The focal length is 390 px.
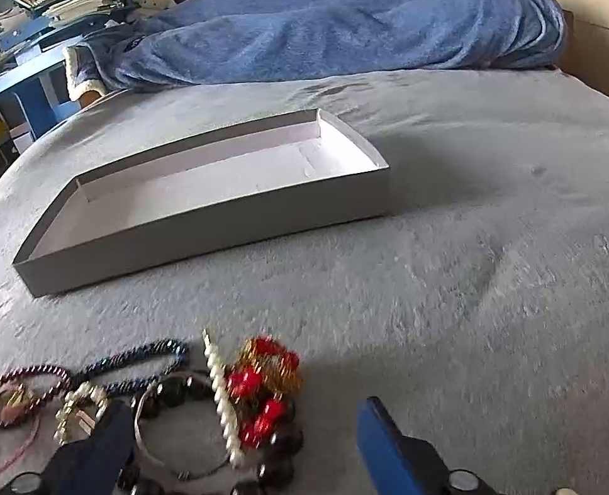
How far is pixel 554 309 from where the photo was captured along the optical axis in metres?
0.19

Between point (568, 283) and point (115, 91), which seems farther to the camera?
point (115, 91)

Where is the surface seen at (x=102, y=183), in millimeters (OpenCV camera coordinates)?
(-227, -81, 398)

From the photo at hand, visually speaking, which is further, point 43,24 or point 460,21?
point 43,24

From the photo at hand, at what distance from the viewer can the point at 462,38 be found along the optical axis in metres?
0.78

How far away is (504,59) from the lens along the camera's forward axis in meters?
0.79

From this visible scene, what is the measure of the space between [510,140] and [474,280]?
277 mm

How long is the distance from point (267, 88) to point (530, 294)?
71.2 centimetres

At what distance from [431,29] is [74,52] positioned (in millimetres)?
951

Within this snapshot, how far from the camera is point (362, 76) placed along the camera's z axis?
80.6 centimetres

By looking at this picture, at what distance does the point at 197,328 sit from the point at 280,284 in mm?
56

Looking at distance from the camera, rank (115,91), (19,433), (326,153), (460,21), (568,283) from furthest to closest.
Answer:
(115,91)
(460,21)
(326,153)
(568,283)
(19,433)

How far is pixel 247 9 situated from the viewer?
1031 millimetres

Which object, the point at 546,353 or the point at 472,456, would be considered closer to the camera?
the point at 472,456

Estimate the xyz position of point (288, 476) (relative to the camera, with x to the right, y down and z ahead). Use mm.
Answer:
(-4, 85, 128)

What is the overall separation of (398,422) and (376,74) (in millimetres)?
809

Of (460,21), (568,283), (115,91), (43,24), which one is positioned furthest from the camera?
(43,24)

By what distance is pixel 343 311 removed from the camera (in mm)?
208

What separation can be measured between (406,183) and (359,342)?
0.18 m

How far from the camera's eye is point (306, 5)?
37.42 inches

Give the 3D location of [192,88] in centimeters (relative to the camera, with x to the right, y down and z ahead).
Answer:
(-27.3, -42.3, 92.4)

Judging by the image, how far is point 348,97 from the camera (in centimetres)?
59.4

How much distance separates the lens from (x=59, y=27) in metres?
1.03
